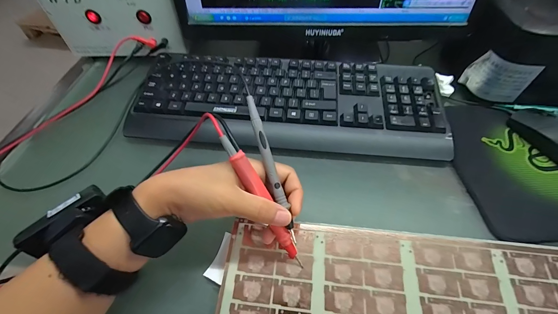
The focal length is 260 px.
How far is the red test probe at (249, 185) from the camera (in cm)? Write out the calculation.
Endpoints: (207, 113), (302, 265)
True size ≈ 16.5 cm
Size in pixels = √((302 - 207)² + (265 - 113)²) = 179 px
Depth = focal length · true size / size in pixels = 260 · 16.5 / 179 = 24.0 cm
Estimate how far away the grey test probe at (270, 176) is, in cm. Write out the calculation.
Endpoints: (246, 96), (295, 242)
True size ≈ 14.4 cm
Size in pixels = √((295 - 246)² + (242 - 96)²) = 154 px
Depth = focal length · true size / size in pixels = 260 · 14.4 / 154 = 24.3 cm
